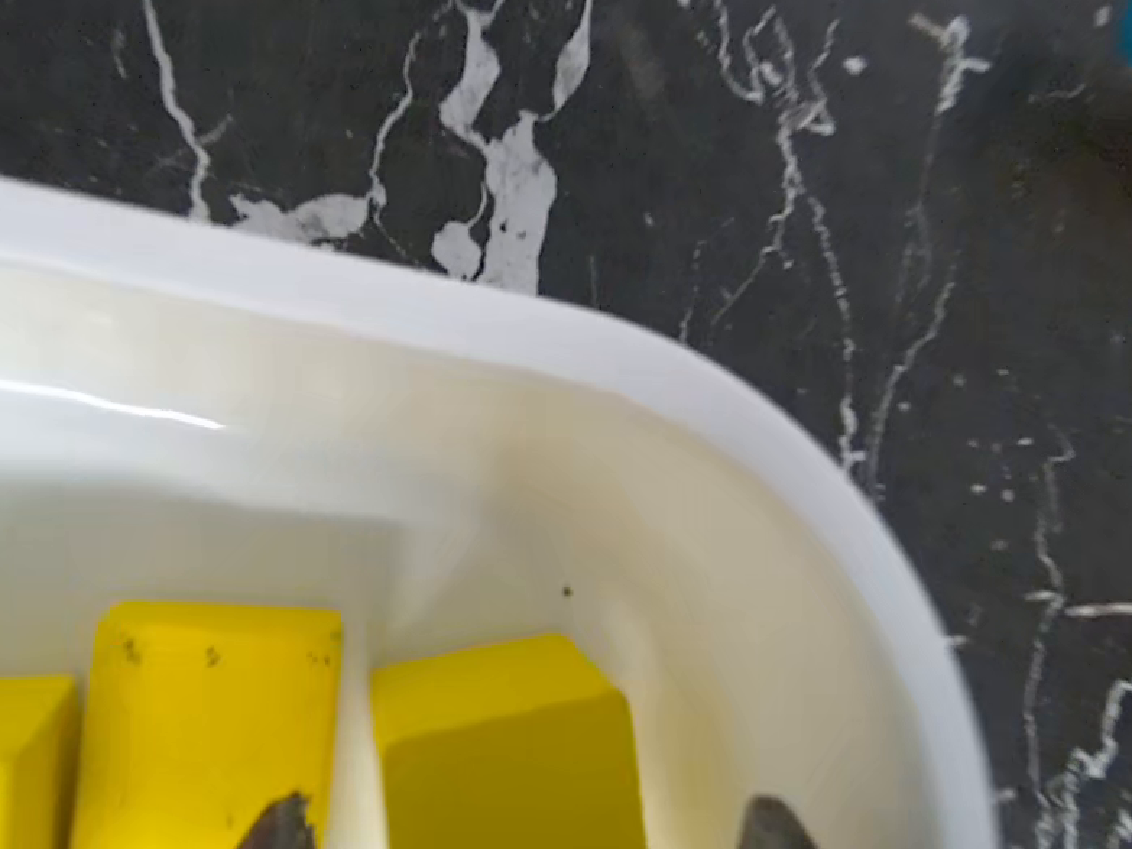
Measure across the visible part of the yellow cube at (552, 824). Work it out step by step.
Physical size ≈ 2.9 cm
Opposite edges: (388, 843), (643, 815)
Apparent size = √((643 - 388)² + (843 - 815)²) = 257 px
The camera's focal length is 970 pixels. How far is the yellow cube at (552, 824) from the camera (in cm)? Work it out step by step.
Distance = focal length · physical size / apparent size = 970 · 2.9 / 257 = 10.9 cm
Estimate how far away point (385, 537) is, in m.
0.140
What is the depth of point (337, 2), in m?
0.147
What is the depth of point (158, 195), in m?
0.140
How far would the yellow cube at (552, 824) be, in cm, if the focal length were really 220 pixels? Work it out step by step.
Distance = focal length · physical size / apparent size = 220 · 2.9 / 257 = 2.5 cm
